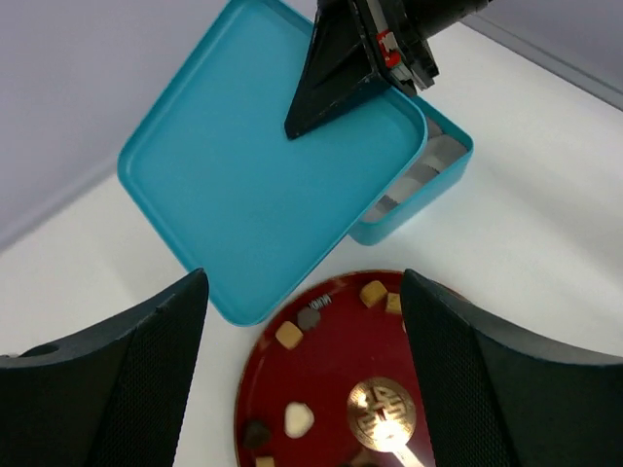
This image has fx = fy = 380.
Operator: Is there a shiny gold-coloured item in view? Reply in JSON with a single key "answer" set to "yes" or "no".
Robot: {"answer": "yes"}
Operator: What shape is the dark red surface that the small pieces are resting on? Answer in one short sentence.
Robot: It is round.
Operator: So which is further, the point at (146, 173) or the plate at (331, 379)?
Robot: the plate at (331, 379)
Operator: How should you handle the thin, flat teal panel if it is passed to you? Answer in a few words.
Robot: Grip its edge gently, without bending it.
